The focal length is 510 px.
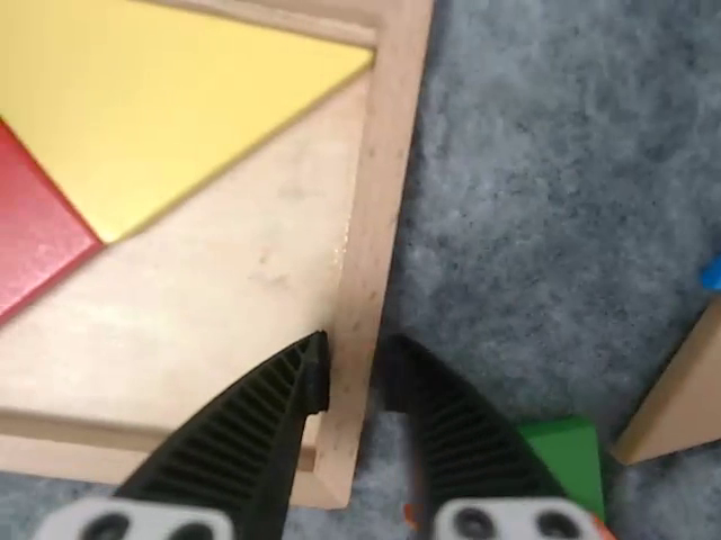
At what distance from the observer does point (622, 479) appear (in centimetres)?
13.7

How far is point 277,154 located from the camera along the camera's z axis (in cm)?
11.4

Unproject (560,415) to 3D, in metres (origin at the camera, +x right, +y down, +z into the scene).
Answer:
(0.053, 0.039, 0.133)

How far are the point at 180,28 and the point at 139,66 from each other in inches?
0.45

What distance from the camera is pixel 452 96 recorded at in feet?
0.379

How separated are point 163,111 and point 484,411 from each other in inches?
3.41

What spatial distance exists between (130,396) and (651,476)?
0.448 ft

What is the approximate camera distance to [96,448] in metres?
0.119

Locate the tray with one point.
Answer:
(383, 169)

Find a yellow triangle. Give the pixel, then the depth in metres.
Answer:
[158,90], 0.104 metres

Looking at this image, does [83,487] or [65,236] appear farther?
[83,487]

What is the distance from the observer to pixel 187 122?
4.15 inches

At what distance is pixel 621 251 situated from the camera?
12.5cm

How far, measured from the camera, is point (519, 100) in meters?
0.116

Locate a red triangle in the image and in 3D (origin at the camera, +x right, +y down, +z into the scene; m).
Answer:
(28, 242), at (-0.069, -0.005, 0.109)

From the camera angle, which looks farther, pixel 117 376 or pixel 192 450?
pixel 117 376

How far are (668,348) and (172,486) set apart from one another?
0.393 ft

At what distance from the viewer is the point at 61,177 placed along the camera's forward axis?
0.107 metres

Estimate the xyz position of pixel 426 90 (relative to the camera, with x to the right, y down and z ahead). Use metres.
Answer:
(0.016, -0.039, 0.115)

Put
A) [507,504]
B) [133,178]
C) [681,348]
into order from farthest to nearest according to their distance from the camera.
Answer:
1. [681,348]
2. [133,178]
3. [507,504]
